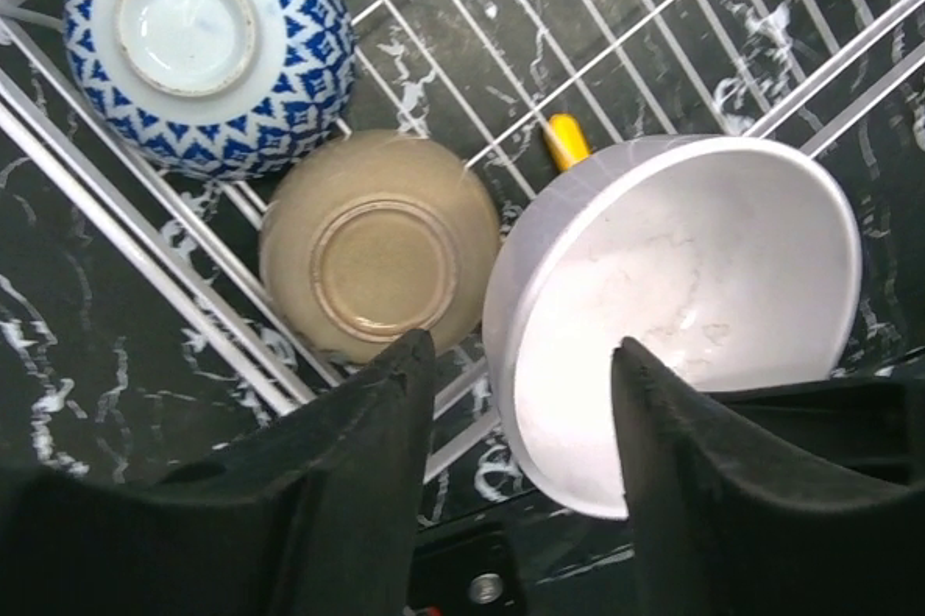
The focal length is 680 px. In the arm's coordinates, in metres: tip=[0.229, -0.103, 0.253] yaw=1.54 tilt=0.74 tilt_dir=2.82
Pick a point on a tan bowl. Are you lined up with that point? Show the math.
Tan bowl: at (379, 242)
Going straight down, the gripper lands at: (511, 330)
Gap right in the image ≈ -0.025 m
Gap up in the image ≈ 0.004 m
Image right, in the arm's axes = (cos(yaw), sin(yaw)) = (cos(1.54), sin(1.54)) = (0.031, 1.000)
Image up, in the arm's axes = (-sin(yaw), cos(yaw)) = (-1.000, 0.031)
Move = gap right × image right + gap up × image up = -0.025 × (0.031, 1.000) + 0.004 × (-1.000, 0.031) = (-0.005, -0.025) m
Goal = tip + move = (0.229, -0.103) + (-0.005, -0.025) = (0.224, -0.128) m
Length of the move = √((-0.005)² + (-0.025)²) = 0.025 m
Lined up (within 0.02 m)? 0.025 ≥ 0.02, so no
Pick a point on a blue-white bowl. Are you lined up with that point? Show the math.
Blue-white bowl: at (209, 35)
Going straight down, the gripper lands at: (511, 330)
Gap right in the image ≈ -0.084 m
Gap up in the image ≈ 0.082 m
Image right, in the arm's axes = (cos(yaw), sin(yaw)) = (cos(1.54), sin(1.54)) = (0.031, 1.000)
Image up, in the arm's axes = (-sin(yaw), cos(yaw)) = (-1.000, 0.031)
Move = gap right × image right + gap up × image up = -0.084 × (0.031, 1.000) + 0.082 × (-1.000, 0.031) = (-0.085, -0.081) m
Goal = tip + move = (0.229, -0.103) + (-0.085, -0.081) = (0.144, -0.184) m
Length of the move = √((-0.085)² + (-0.081)²) = 0.117 m
Lined up (within 0.02 m)? 0.117 ≥ 0.02, so no
